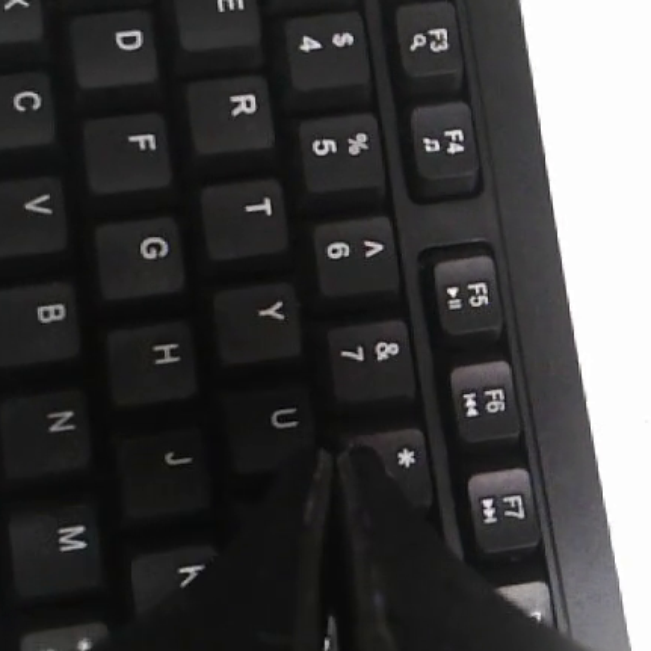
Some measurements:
up-down alignment to the key at pixel <256, 317>, tool frame (cm; positive means down): -3.1
lateral gap from the fingertips to the key at pixel <256, 317> (cm; use signs: + is right): -1.3
forward distance from the jaw tips along the approach axis to the key at pixel <256, 317> (cm): 2.0
